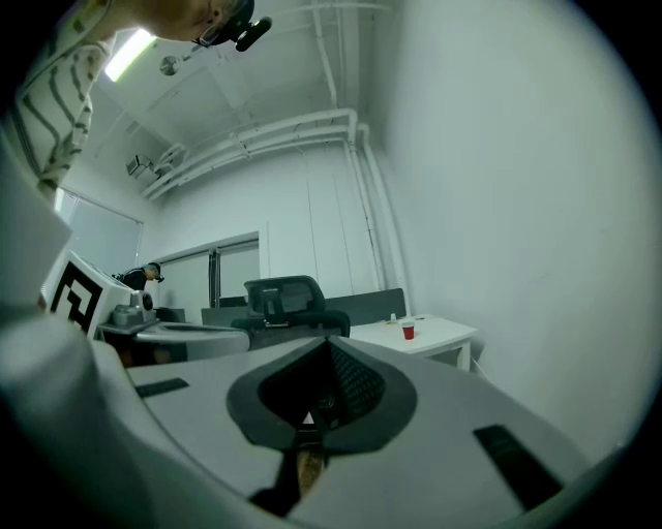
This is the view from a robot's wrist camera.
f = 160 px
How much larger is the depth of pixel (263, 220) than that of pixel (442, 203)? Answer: 0.71m
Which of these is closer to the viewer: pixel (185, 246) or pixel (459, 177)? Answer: pixel (459, 177)
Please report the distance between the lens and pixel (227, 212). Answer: 1.69m
